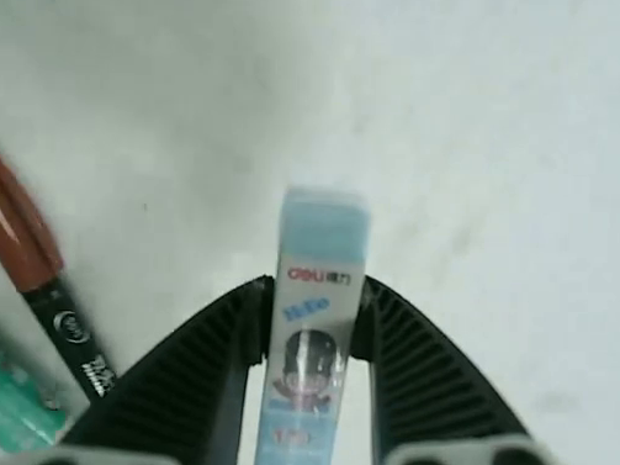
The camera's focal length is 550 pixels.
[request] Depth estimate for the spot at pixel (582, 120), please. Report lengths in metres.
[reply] I'd estimate 0.182 m.
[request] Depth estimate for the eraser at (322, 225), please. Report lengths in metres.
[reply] I'd estimate 0.118 m.
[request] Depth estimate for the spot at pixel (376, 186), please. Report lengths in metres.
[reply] I'd estimate 0.183 m.
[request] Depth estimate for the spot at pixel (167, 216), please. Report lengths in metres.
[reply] I'd estimate 0.180 m.
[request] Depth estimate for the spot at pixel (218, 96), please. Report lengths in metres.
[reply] I'd estimate 0.171 m.
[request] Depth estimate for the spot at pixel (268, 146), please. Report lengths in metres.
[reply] I'd estimate 0.175 m.
